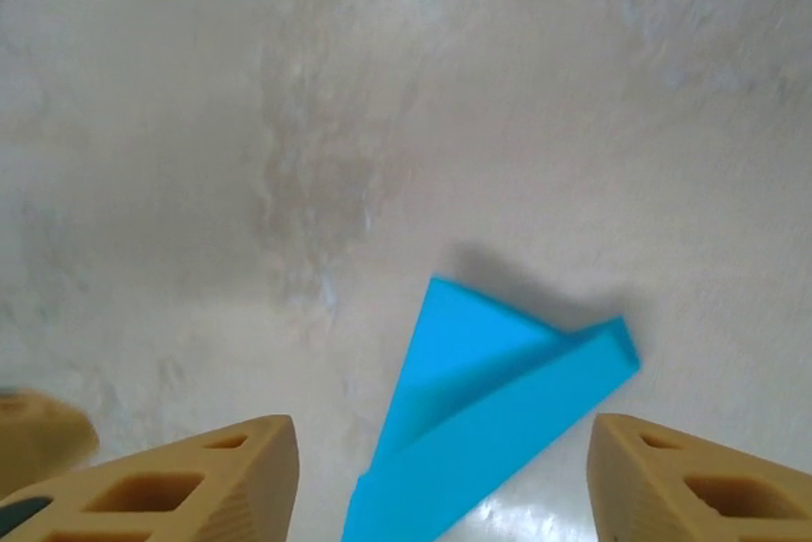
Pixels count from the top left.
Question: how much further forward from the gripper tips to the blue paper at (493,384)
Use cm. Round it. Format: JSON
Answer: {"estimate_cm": 9}

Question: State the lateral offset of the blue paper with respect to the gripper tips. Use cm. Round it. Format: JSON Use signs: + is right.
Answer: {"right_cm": 2}

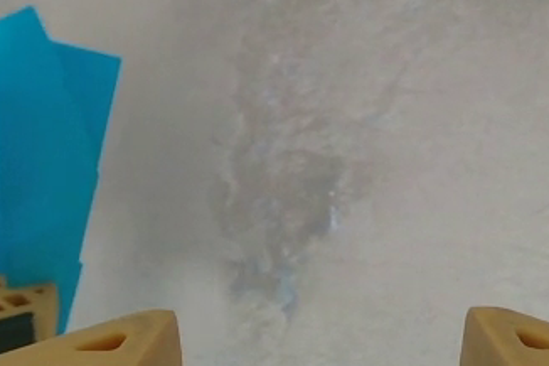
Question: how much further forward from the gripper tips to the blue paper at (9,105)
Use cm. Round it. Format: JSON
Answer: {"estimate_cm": 18}

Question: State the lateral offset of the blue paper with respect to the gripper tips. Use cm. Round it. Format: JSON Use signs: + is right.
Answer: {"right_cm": -14}

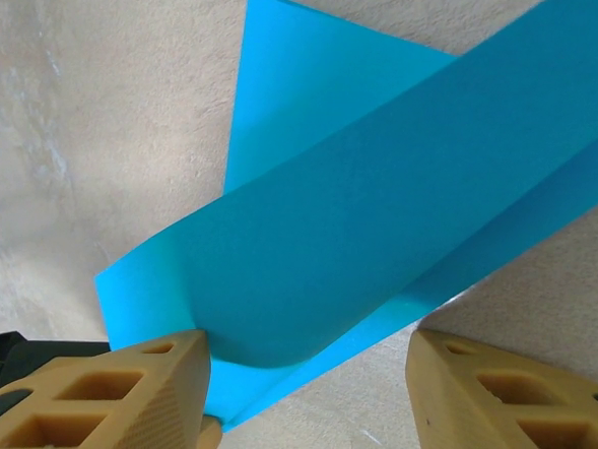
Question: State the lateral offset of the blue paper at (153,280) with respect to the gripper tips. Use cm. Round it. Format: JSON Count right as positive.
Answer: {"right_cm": -4}

